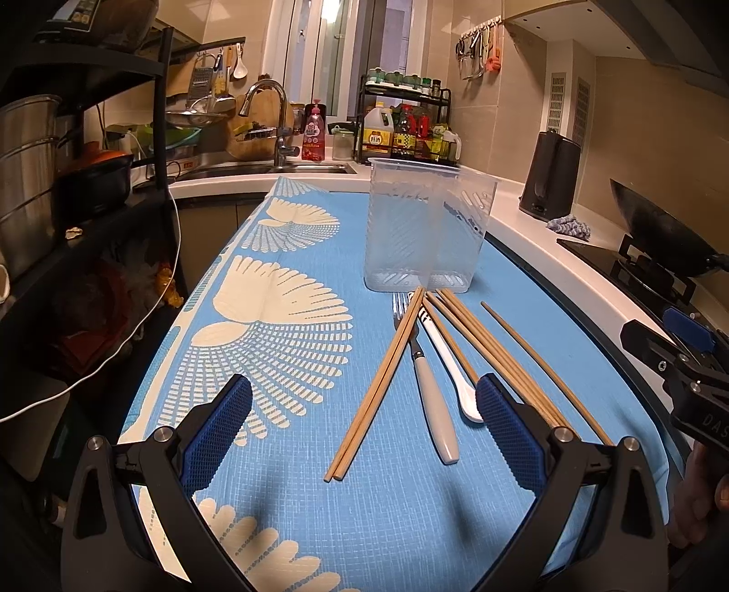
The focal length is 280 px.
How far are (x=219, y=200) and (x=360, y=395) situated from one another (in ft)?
2.34

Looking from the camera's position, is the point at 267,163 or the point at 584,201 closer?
the point at 584,201

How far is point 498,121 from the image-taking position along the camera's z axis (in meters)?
0.76

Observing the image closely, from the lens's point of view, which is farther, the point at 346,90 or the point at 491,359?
the point at 346,90

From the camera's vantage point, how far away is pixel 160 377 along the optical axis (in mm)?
175

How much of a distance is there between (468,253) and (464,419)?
20.9cm

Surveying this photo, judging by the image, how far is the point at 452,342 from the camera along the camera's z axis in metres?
0.26

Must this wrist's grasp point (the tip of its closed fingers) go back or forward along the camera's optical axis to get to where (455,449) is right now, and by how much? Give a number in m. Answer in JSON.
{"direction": "forward", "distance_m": 0.032}

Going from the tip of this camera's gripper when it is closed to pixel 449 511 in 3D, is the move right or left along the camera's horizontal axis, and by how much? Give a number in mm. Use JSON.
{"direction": "right", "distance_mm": 52}

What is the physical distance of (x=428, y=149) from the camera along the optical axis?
109.5cm

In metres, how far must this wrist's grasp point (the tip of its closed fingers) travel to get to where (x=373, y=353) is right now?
0.12

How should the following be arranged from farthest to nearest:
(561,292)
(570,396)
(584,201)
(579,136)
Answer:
(584,201)
(579,136)
(561,292)
(570,396)

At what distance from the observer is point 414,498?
0.14 meters

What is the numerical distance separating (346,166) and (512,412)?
1144 millimetres

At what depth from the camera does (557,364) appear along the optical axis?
248 mm

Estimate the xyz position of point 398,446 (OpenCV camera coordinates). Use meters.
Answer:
(0.023, 0.103, 0.172)

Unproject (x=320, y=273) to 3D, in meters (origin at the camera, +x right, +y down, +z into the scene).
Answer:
(-0.058, -0.030, 0.360)

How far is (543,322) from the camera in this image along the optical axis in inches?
12.35

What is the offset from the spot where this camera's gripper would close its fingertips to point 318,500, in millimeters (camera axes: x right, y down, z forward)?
(-28, 88, 4)

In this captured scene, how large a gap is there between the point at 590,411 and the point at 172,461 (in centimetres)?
31.3

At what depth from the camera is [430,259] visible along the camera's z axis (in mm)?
330

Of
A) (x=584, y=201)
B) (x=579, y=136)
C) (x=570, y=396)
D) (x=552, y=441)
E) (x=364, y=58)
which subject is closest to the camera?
(x=552, y=441)

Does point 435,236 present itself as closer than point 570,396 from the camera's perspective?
No

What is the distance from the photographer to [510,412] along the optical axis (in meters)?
0.08

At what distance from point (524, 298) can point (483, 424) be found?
24.1 cm

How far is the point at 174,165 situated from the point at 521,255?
1207 mm

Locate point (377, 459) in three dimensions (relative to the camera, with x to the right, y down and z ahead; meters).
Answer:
(0.008, 0.108, 0.163)
